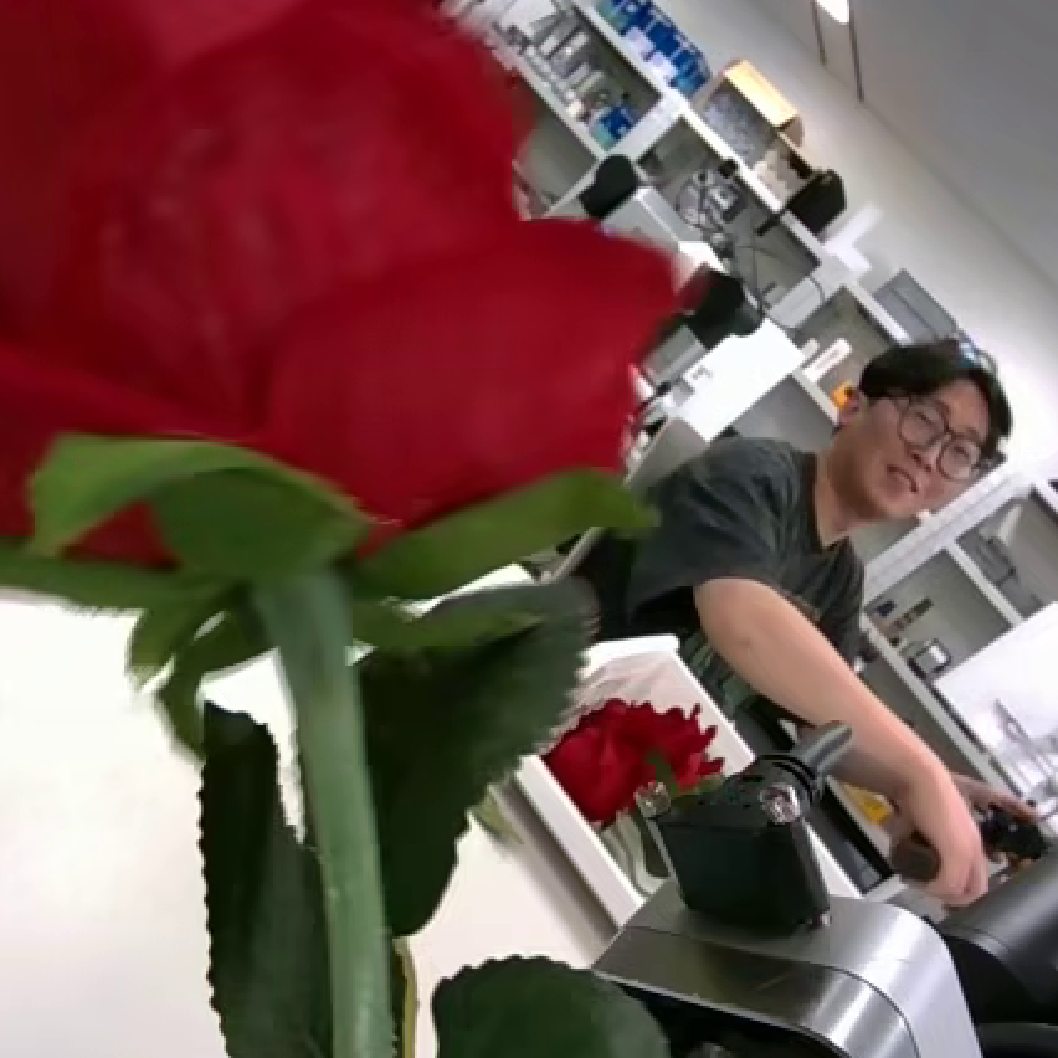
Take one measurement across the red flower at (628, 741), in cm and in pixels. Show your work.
Real span ≈ 7.4 cm
Endpoints: (611, 700), (647, 785)
Apparent span = √((647 − 611)² + (785 − 700)²) = 92 px
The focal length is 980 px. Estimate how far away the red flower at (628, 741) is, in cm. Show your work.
Depth = focal length × real span ÷ apparent span = 980 × 7.4 ÷ 92 = 78.8 cm
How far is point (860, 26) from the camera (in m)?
4.819
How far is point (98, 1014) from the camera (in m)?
0.343
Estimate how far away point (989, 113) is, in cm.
449.4
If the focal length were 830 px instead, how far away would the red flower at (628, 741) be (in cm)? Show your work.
Depth = focal length × real span ÷ apparent span = 830 × 7.4 ÷ 92 = 66.8 cm
